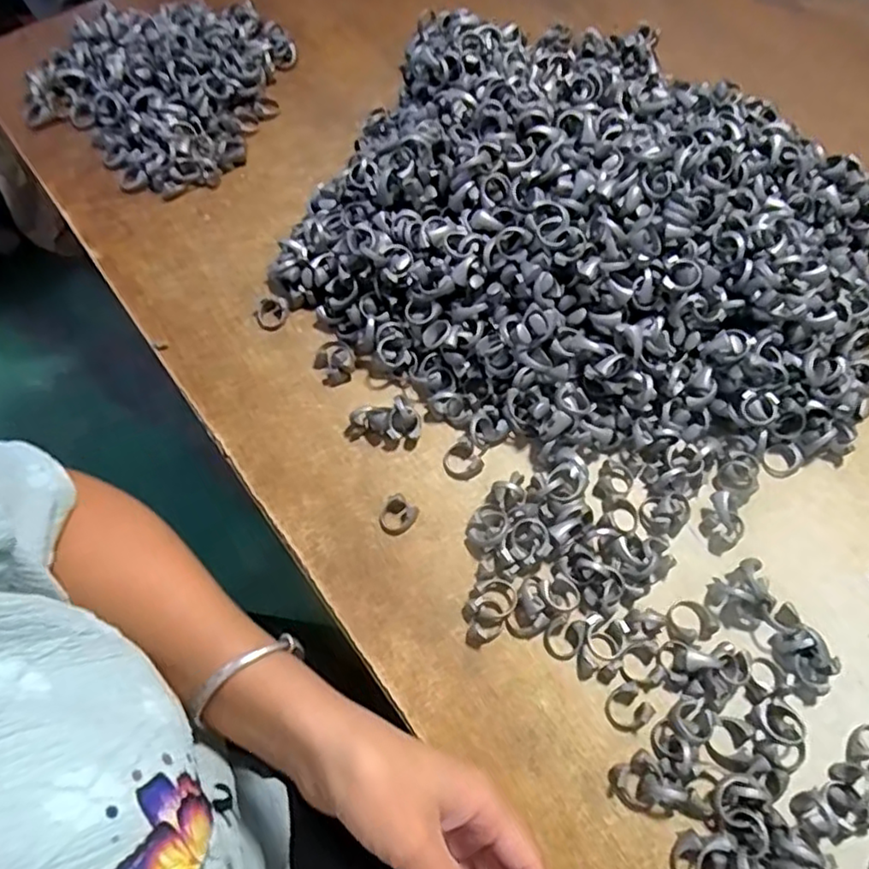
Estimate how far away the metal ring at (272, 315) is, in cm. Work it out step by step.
Edge pixels: (271, 295), (271, 331)
Physical size: about 2.6 cm
Size in pixels = 331 - 295 = 36 px
Focal length: about 630 px
Depth = focal length * physical size / size in pixels = 630 * 2.6 / 36 = 45.5 cm
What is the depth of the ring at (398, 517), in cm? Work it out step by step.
Edge pixels: (408, 502), (384, 532)
Physical size: about 2.5 cm
Size in pixels = sqrt((408 - 384)^2 + (532 - 502)^2) = 38 px
Depth = focal length * physical size / size in pixels = 630 * 2.5 / 38 = 41.4 cm
